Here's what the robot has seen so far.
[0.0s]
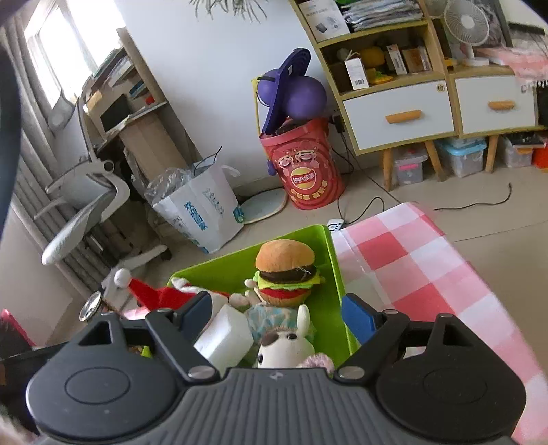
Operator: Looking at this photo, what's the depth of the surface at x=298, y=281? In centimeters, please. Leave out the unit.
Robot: 27.4
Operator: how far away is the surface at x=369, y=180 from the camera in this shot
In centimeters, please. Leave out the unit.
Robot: 97.9
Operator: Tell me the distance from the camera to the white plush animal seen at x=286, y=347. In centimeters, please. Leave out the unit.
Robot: 19.2
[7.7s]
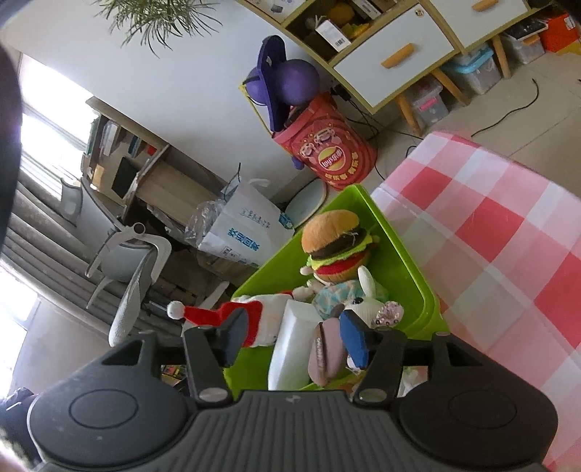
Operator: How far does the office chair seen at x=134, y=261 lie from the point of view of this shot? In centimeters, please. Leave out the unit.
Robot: 112.1
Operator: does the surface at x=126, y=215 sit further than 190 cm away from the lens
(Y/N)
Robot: N.
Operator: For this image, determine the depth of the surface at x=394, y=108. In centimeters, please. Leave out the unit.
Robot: 89.2
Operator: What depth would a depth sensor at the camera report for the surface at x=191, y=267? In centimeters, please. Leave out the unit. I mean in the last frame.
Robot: 175.4
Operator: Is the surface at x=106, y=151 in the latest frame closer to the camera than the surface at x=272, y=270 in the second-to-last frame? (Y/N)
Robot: N.
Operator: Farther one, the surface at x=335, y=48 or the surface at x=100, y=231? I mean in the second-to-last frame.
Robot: surface at x=100, y=231
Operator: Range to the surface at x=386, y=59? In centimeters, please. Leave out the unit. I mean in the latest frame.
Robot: 60.2
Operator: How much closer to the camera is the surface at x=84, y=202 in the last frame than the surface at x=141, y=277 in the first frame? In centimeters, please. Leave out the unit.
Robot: 22.9
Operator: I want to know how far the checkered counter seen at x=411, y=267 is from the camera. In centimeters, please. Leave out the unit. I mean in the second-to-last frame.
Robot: 27.7
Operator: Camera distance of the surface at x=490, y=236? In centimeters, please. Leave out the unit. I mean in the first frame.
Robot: 54.5
